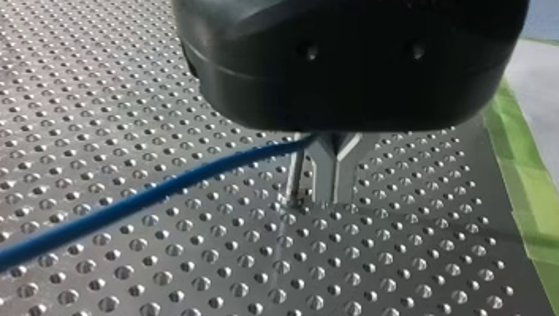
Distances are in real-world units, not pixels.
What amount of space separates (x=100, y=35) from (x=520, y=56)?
0.494 metres

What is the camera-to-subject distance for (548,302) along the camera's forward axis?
26.7 cm

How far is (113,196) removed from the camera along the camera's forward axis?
0.976 ft

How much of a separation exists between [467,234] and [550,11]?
58.3cm

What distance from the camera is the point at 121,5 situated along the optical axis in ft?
1.832

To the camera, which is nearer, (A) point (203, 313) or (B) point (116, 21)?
(A) point (203, 313)

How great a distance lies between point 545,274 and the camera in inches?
11.23

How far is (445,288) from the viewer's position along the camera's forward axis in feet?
0.876

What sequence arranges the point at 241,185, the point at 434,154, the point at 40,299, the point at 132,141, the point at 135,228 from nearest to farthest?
1. the point at 40,299
2. the point at 135,228
3. the point at 241,185
4. the point at 132,141
5. the point at 434,154

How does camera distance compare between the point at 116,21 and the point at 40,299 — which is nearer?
the point at 40,299

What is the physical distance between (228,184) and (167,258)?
0.242 feet

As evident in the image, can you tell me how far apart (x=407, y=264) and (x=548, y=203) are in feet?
0.465

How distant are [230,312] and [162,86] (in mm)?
240

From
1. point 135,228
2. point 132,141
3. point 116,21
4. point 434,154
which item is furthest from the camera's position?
point 116,21

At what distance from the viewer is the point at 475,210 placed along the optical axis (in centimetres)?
32.8

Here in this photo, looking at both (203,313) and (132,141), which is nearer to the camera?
(203,313)

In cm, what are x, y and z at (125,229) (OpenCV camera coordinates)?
(-8.8, 4.2, 28.0)

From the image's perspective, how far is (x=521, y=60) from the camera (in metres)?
0.586

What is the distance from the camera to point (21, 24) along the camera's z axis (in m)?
0.485

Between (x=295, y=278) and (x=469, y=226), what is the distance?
13.1 centimetres

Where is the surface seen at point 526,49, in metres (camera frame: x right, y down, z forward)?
(0.324, -0.142, 0.625)

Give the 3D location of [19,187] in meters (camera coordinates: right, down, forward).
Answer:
(-0.156, 0.018, 0.296)

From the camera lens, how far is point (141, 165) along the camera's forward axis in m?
0.327
